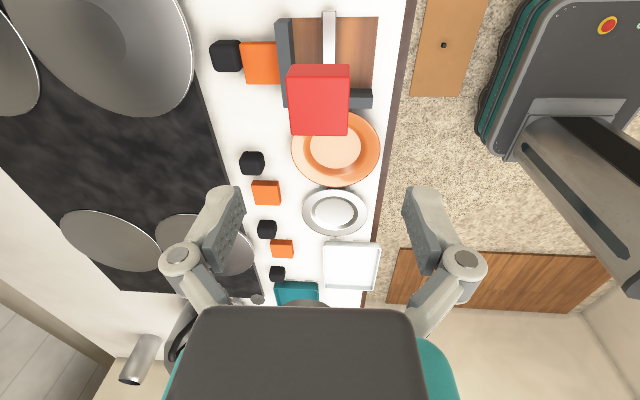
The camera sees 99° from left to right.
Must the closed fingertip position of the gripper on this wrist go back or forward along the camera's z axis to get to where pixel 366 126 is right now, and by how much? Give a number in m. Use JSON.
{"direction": "forward", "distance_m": 0.286}

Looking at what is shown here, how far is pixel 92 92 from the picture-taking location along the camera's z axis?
40.0 cm

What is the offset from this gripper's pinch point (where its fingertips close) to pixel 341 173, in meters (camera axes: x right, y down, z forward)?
(0.036, -0.045, 0.354)

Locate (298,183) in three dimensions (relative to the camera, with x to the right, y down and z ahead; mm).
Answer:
(-40, -31, 513)

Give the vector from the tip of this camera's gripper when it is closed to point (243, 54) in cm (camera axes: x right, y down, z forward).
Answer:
(-10.0, -18.8, 23.3)

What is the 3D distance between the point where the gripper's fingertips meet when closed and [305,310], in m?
0.083

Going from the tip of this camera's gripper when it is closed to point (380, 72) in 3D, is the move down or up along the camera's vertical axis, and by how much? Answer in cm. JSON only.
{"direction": "up", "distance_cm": 17.3}

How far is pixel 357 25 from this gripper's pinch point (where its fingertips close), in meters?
0.308

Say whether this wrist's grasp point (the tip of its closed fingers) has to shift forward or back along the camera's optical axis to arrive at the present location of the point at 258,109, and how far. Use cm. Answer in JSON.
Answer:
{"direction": "forward", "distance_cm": 30.1}

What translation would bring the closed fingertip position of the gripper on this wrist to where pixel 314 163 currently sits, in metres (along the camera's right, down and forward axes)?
(-0.011, -0.062, 0.348)

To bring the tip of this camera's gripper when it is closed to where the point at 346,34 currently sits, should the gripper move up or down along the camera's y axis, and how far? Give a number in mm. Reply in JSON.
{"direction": "up", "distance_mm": 208}

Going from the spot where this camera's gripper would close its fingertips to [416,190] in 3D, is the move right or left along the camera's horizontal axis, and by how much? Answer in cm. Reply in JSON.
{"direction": "right", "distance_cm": 3.7}

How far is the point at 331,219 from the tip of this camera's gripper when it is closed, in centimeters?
44.6

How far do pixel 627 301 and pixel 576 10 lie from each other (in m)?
2.385

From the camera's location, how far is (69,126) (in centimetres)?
45.0

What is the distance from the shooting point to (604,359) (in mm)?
2169

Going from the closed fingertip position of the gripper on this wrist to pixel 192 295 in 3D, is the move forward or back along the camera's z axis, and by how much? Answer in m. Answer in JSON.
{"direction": "back", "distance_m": 0.039}

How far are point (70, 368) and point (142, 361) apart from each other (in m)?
0.714

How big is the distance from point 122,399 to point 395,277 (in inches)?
72.88

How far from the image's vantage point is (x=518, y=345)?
2262 mm
